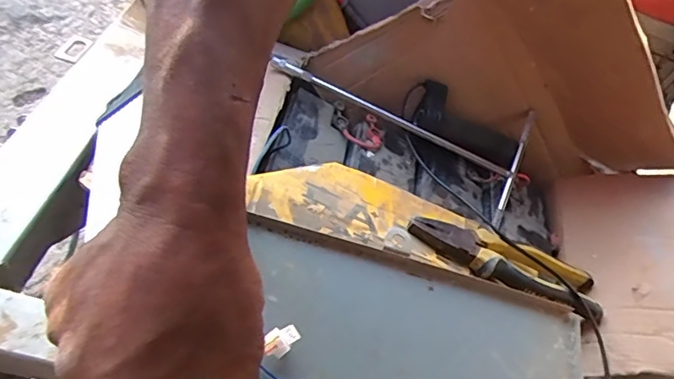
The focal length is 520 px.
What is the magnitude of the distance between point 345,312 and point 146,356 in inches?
7.40

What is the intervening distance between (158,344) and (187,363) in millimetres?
16

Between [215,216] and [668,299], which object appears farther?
[668,299]

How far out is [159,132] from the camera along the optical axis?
22.2cm

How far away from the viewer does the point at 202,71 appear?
0.724 ft

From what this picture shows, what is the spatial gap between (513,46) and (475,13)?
57 millimetres

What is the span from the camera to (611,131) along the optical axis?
1.913 ft

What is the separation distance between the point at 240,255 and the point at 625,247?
18.03 inches

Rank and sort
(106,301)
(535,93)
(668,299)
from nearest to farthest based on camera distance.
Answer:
(106,301), (668,299), (535,93)

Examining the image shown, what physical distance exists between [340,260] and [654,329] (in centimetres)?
29.5

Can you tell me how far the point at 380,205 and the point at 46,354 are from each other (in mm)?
278

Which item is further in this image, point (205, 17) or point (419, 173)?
point (419, 173)

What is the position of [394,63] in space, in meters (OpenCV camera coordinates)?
(0.064, -0.141, 0.580)

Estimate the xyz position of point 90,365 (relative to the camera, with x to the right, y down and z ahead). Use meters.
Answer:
(-0.099, 0.071, 0.208)

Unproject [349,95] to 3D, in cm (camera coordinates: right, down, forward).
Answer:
(1.4, -10.5, 57.5)

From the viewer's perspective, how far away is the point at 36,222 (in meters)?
0.377

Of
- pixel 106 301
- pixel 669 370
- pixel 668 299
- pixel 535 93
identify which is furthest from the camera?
pixel 535 93

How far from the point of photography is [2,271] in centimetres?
34.5

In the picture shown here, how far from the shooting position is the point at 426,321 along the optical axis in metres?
0.381

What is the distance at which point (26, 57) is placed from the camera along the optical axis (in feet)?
5.722

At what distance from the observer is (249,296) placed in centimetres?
22.9

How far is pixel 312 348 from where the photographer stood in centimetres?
35.0

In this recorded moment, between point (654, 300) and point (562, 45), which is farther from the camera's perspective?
point (562, 45)
